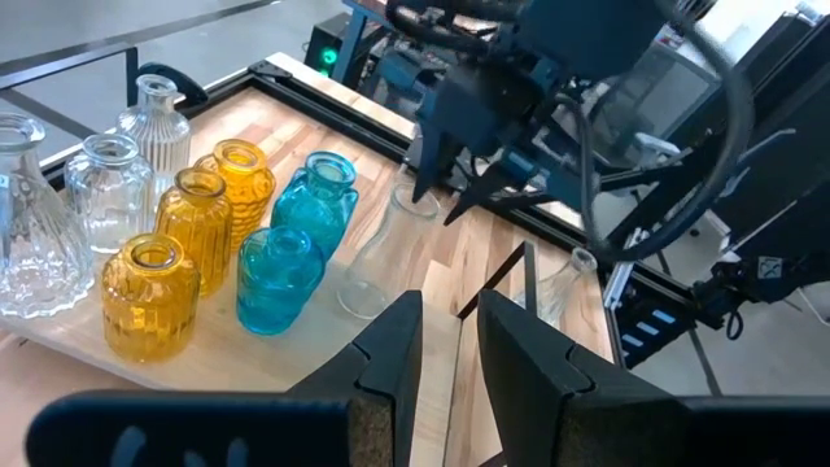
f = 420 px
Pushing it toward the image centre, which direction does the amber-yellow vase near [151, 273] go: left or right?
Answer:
right
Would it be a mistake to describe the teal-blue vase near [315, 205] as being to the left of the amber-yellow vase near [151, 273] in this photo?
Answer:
yes
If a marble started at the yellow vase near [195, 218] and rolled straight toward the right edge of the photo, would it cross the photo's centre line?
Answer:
yes
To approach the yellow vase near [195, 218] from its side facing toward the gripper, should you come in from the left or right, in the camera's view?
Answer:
right
